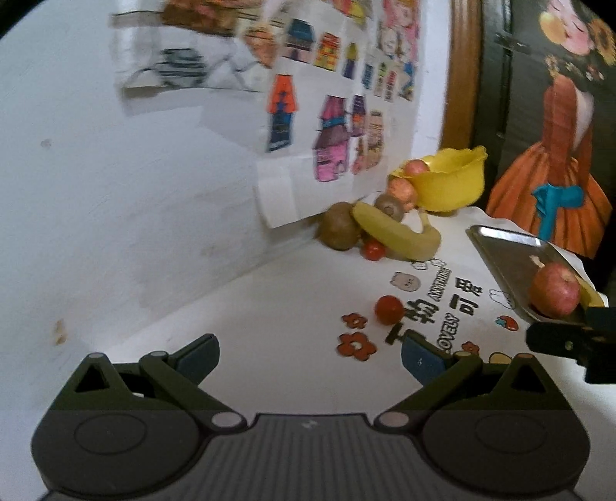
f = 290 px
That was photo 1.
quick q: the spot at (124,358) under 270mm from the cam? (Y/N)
Y
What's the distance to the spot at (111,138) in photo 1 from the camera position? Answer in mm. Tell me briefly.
Estimated at 132mm.
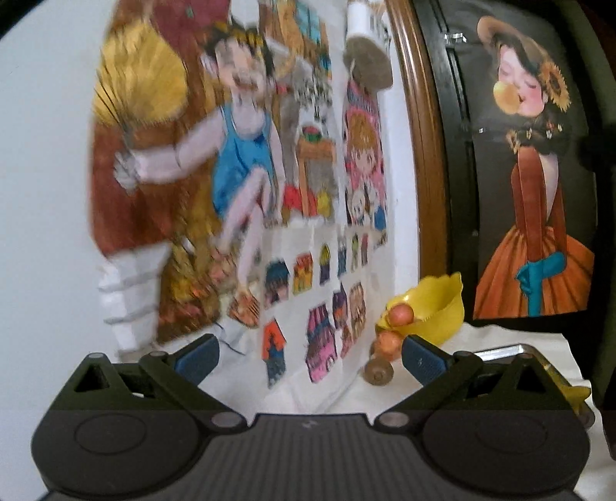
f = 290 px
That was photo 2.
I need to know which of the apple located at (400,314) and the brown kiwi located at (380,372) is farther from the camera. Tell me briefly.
Looks like the apple.
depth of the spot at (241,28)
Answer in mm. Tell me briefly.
About 231mm.
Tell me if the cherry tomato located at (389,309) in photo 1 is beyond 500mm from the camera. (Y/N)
N
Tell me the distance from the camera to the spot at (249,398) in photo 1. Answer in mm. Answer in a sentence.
I'd say 163mm.
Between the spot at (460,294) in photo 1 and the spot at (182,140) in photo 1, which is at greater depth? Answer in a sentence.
The spot at (460,294) in photo 1, it's more distant.
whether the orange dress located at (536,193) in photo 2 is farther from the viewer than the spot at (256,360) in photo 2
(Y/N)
Y
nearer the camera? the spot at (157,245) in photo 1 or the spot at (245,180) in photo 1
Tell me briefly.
The spot at (157,245) in photo 1.
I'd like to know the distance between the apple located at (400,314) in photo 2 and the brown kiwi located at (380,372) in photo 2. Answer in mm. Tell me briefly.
Approximately 175mm.
